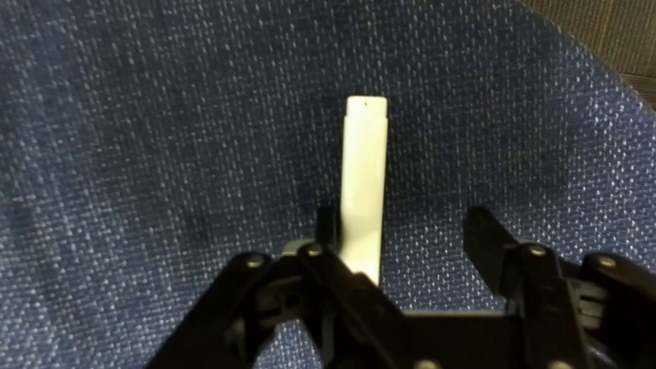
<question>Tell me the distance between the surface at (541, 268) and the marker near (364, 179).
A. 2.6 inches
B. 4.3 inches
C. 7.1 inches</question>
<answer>A</answer>
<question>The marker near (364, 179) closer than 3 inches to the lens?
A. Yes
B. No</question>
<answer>B</answer>
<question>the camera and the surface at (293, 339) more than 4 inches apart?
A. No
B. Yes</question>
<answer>B</answer>
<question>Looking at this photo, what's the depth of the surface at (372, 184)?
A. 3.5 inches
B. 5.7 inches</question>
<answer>B</answer>
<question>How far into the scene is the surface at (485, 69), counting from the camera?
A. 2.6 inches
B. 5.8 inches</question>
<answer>B</answer>
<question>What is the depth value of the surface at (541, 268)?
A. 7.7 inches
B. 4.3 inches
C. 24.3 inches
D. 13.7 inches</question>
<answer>B</answer>
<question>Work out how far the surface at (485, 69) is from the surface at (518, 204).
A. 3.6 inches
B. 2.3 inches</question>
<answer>B</answer>
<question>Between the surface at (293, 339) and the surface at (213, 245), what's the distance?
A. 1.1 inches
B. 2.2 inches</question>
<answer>B</answer>
